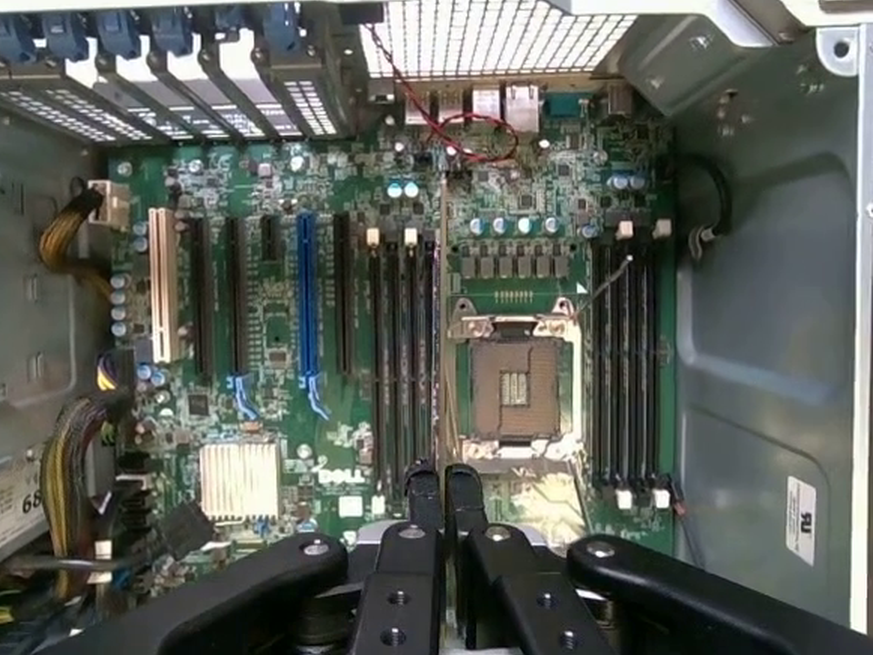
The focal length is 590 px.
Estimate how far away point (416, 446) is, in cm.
33.9
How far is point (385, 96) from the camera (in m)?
0.307
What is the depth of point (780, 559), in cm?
24.0
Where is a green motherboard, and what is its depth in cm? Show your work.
Location: (340, 313)
Edge pixels: (135, 360), (673, 319)
Apparent span = √((673 - 135)² + (360 - 319)²) = 540 px
Actual span ≈ 31.0 cm
Depth = focal length × actual span / apparent span = 590 × 31.0 / 540 = 33.9 cm
